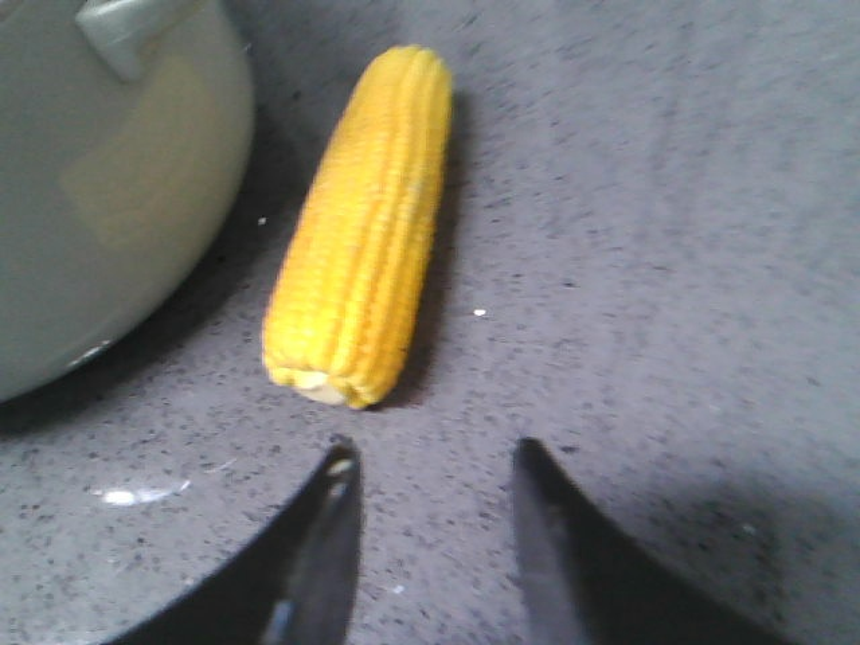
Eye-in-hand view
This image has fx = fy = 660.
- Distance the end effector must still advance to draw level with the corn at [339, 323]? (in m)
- 0.100 meters
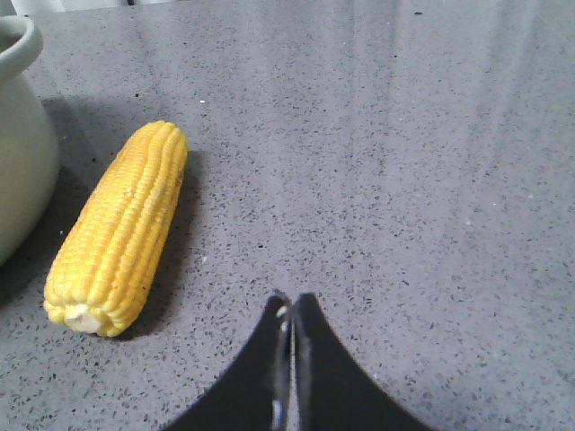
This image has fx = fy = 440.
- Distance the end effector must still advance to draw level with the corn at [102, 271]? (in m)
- 0.095 meters
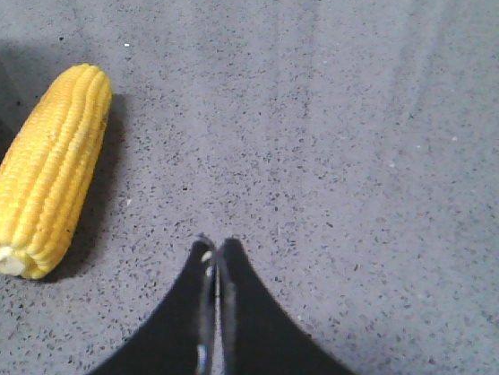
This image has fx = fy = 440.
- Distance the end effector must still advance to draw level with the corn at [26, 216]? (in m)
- 0.093 meters
